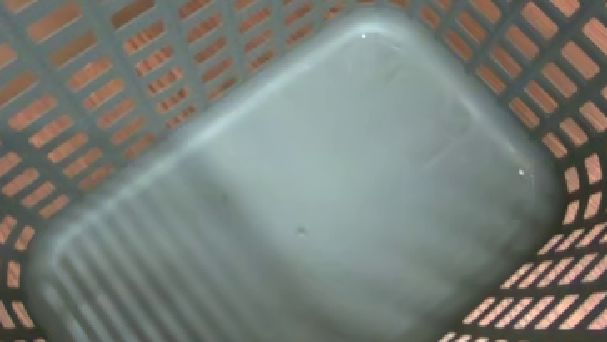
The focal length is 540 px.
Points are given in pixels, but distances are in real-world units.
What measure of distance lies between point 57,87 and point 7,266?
0.14 m

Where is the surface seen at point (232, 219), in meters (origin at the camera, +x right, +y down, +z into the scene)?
(-0.052, 0.035, 0.391)

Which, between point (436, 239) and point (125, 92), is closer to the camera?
point (125, 92)

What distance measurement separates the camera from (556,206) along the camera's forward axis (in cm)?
39.9

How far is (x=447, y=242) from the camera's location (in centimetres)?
39.2

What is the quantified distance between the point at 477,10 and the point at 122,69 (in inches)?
9.40

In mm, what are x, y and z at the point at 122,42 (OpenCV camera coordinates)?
(-97, -69, 294)

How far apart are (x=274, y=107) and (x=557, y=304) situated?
0.24 meters

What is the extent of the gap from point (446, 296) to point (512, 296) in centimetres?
5.1

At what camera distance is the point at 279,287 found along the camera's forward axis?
37.8 cm

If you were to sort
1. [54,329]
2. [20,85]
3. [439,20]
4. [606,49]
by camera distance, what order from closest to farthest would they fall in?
[20,85]
[606,49]
[54,329]
[439,20]

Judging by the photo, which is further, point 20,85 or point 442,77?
point 442,77

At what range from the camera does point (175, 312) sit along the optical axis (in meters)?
0.37

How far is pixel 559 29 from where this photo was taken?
1.093 ft

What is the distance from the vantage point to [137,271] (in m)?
0.38

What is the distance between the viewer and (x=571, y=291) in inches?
11.07

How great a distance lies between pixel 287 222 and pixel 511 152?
0.18 metres

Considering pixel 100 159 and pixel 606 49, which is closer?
pixel 606 49

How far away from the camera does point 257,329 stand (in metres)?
0.37

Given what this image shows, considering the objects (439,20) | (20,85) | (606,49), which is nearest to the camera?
(20,85)

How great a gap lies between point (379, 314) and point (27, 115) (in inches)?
9.98

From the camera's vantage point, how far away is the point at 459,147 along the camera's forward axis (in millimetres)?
416

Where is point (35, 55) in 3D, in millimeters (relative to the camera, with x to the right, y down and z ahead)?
(-129, -55, 262)
